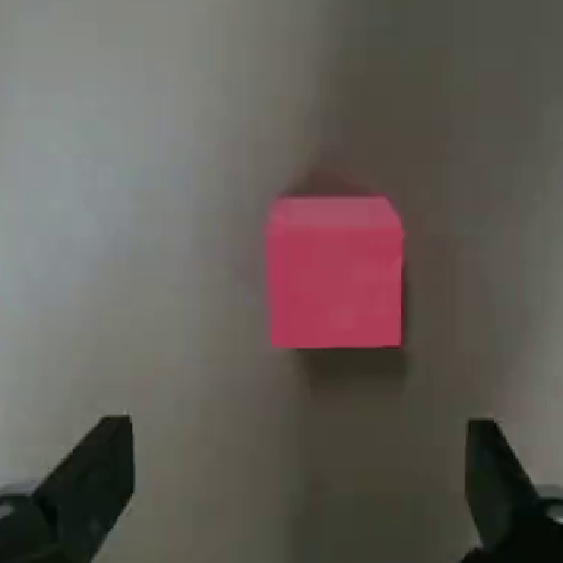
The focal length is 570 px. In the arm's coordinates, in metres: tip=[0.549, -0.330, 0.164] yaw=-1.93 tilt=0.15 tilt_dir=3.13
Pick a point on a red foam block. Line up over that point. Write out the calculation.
Red foam block: pixel (334, 272)
Going straight down, the gripper lands at: (306, 297)
Offset right in the picture ≈ 0.012 m
Offset up in the picture ≈ 0.011 m
Picture right, in the arm's axes = (cos(yaw), sin(yaw)) = (cos(-1.93), sin(-1.93)) = (-0.352, -0.936)
Picture up, in the arm's axes = (-sin(yaw), cos(yaw)) = (0.936, -0.352)
Move = offset right * picture right + offset up * picture up = 0.012 * (-0.352, -0.936) + 0.011 * (0.936, -0.352) = (0.006, -0.015) m
New position = tip + move = (0.549, -0.330) + (0.006, -0.015) = (0.555, -0.345) m
Length of the move = sqrt(0.006^2 + (-0.015)^2) = 0.016 m
Lined up already (within 0.02 m)? 0.016 < 0.02, so yes
